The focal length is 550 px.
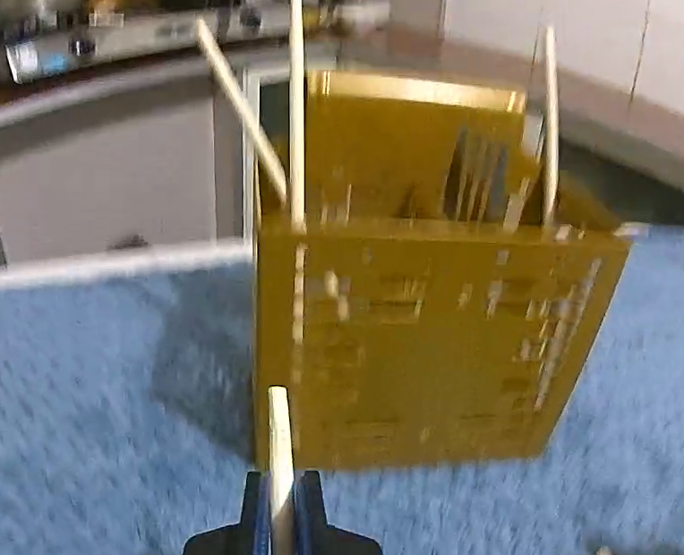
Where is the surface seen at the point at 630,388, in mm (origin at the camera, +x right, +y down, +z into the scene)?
(194, 66, 328)

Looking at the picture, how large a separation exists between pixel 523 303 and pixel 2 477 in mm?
250

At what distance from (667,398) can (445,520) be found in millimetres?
199

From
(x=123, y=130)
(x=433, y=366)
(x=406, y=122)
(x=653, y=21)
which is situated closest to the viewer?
(x=433, y=366)

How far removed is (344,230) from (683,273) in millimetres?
457

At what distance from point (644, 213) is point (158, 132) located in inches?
40.29

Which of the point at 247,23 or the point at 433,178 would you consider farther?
the point at 247,23

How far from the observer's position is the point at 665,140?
942mm

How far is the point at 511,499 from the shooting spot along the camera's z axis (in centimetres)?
24.7

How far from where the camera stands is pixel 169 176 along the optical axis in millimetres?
1178

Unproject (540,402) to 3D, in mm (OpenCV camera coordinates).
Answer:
(95, 56, 247)

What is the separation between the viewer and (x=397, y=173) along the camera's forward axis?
25.5cm

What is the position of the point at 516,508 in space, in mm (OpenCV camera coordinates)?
(87, 108, 242)

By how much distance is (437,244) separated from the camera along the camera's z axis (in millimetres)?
191

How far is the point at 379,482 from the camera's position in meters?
0.248

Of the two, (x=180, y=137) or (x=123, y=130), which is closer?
(x=123, y=130)

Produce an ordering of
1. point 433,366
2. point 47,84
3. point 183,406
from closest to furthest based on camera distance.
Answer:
point 433,366
point 183,406
point 47,84

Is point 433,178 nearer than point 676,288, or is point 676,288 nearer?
point 433,178

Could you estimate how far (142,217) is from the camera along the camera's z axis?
116.6 cm

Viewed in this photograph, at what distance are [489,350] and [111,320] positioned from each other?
231 millimetres

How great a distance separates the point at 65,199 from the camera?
0.984 metres

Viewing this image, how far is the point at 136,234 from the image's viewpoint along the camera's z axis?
1166 mm

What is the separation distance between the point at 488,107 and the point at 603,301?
101 millimetres
